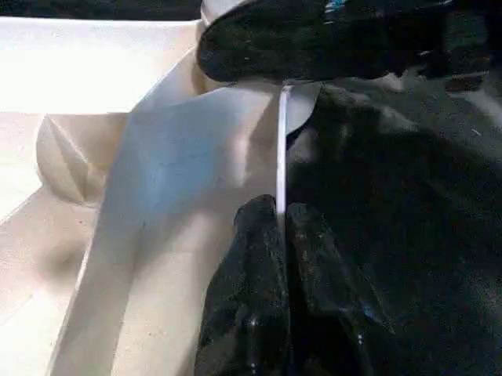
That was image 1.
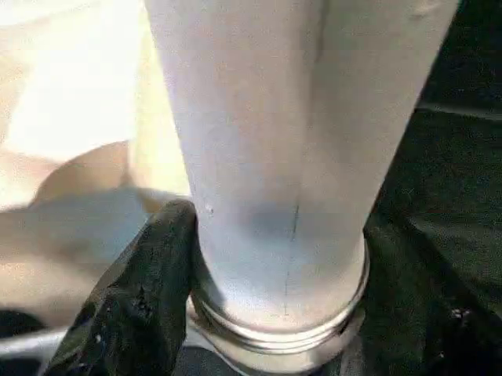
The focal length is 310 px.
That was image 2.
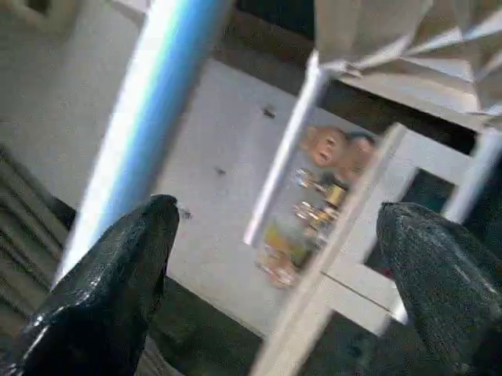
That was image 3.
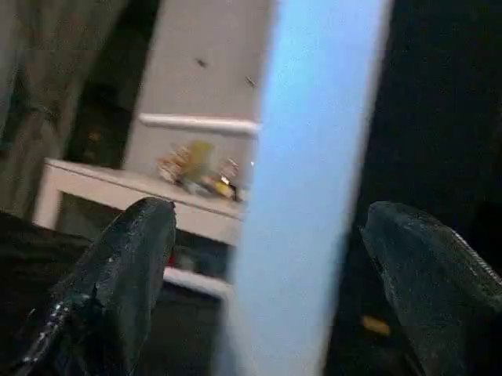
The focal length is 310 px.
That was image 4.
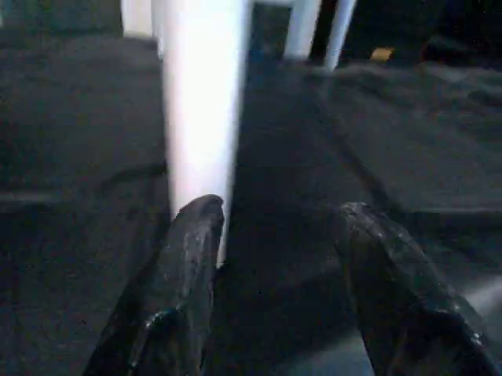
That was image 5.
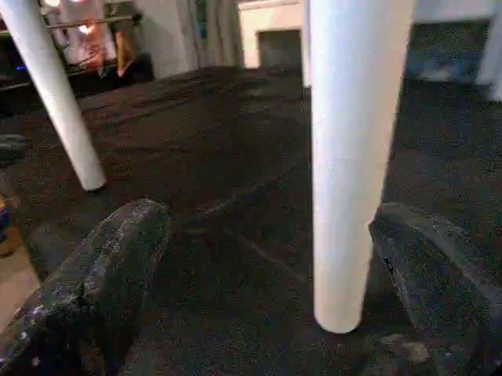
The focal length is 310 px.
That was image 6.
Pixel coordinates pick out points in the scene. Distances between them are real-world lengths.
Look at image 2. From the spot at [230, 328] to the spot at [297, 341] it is two centimetres.
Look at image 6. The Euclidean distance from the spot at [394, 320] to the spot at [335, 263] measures six centimetres.
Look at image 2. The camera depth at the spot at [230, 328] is nine centimetres.
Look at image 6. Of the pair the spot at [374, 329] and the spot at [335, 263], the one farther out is the spot at [374, 329].
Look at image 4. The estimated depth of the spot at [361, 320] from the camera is sixty-two centimetres.
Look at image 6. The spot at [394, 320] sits seventeen centimetres from the camera.
